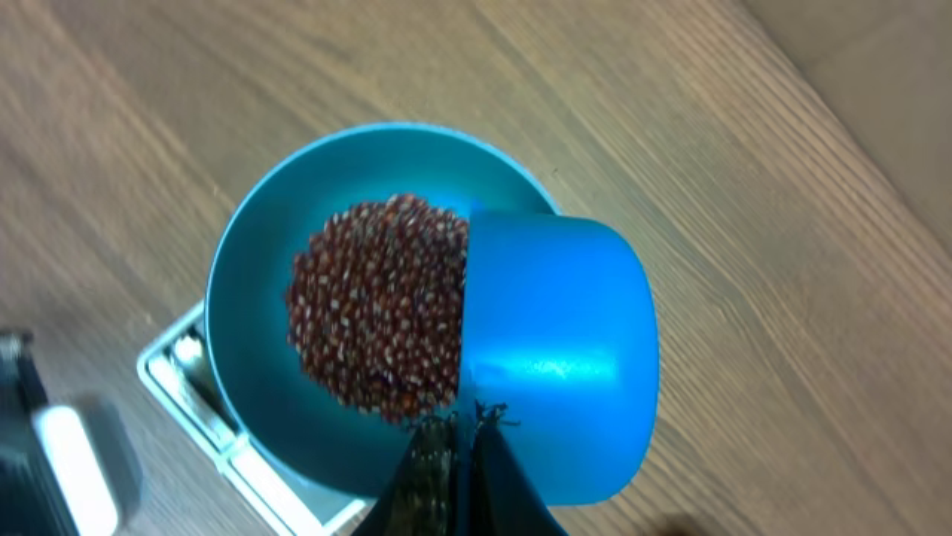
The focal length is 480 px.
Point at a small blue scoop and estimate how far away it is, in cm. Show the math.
Pixel: (560, 328)
Endpoints: (462, 354), (658, 365)
Size in the image = √((658 − 462)² + (365 − 354)²) = 196 px
True size ≈ 4.4 cm
Depth = focal length × true size / size in the image = 480 × 4.4 / 196 = 10.8 cm
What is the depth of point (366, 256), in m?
0.262
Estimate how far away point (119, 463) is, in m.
0.144
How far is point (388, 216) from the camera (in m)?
0.267
